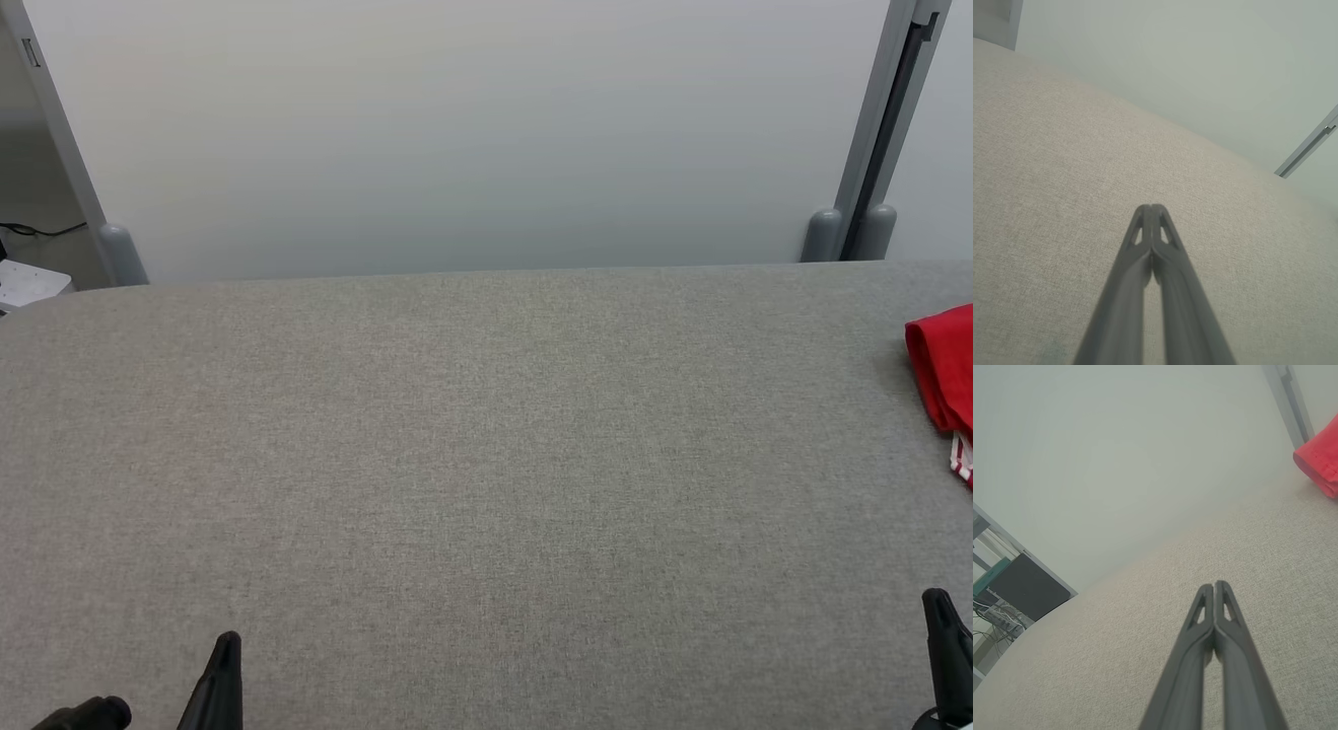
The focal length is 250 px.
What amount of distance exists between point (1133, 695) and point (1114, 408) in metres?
0.71

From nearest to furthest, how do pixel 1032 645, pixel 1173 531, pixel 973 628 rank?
pixel 1032 645, pixel 1173 531, pixel 973 628

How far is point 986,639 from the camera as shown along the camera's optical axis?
251.8cm

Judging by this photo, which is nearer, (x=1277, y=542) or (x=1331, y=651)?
(x=1331, y=651)

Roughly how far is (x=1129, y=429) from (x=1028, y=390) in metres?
0.27

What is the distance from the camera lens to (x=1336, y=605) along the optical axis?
17.3 cm

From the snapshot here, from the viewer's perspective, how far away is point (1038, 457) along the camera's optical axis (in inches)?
32.94

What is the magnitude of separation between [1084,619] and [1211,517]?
0.986 ft

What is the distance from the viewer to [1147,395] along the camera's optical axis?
2.294 ft

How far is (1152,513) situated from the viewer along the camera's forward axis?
0.86m

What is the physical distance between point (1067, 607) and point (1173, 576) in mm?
333

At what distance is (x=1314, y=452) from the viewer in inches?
11.13

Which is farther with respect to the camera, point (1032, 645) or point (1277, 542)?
point (1032, 645)

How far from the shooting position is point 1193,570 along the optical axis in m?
0.35

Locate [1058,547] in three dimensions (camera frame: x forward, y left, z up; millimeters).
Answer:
(992, 341, -3)

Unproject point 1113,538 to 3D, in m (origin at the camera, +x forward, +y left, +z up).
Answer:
(0.933, 0.143, 0.029)

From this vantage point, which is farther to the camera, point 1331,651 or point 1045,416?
point 1045,416

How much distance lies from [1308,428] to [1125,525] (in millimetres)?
634

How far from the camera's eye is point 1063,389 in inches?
28.96

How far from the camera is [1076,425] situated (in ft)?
2.53

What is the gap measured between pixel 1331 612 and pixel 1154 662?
18.2cm

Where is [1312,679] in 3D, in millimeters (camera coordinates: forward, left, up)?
(151, -109, -94)

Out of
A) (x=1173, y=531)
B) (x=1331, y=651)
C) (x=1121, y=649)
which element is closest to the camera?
(x=1331, y=651)
